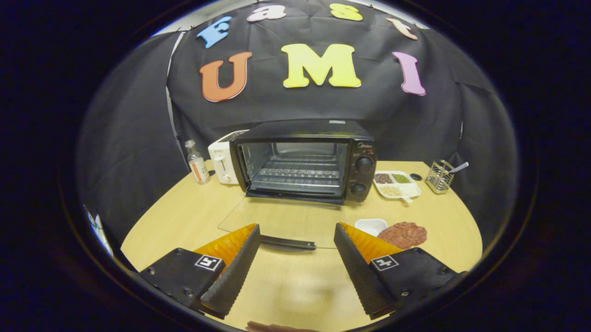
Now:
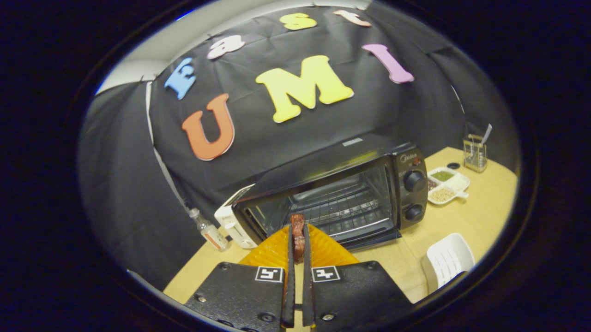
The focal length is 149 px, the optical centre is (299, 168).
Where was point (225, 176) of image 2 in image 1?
[223, 120]
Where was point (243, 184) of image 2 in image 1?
[238, 128]
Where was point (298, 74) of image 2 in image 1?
[320, 54]
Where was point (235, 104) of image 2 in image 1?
[255, 62]
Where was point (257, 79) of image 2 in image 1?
[283, 48]
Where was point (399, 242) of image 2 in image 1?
[341, 210]
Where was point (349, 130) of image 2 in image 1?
[342, 112]
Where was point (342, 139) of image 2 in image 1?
[332, 117]
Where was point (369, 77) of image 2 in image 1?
[382, 78]
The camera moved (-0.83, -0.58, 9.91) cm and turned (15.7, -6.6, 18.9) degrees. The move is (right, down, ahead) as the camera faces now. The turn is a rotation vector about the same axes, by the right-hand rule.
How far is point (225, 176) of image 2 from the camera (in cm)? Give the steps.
In image 1: (223, 120)
Lens distortion: too large to triangulate
Estimated depth ~ 59.4 cm
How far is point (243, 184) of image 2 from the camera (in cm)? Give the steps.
In image 1: (238, 128)
Lens distortion: too large to triangulate
Estimated depth ~ 59.3 cm
